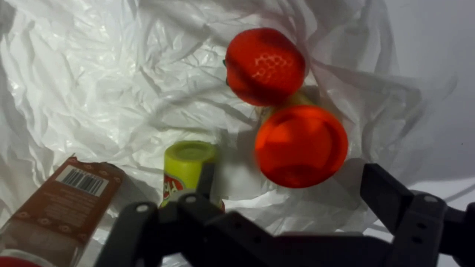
Q: Which is closer to the camera if you compare the red strawberry and the yellow can at (188, 154)? Answer in a sentence.
A: The red strawberry and the yellow can at (188, 154) differ in depth, and the closer of them is the red strawberry.
Q: width of the red strawberry? Use mm. Tell me briefly.
A: Width-wise, the red strawberry comes in at 41 mm.
Q: how far is it the red strawberry at (264, 60) to the yellow can at (188, 154)
Use mm. Answer in a sentence.
A: Measured in 3D, the distance from the red strawberry at (264, 60) to the yellow can at (188, 154) is 85 mm.
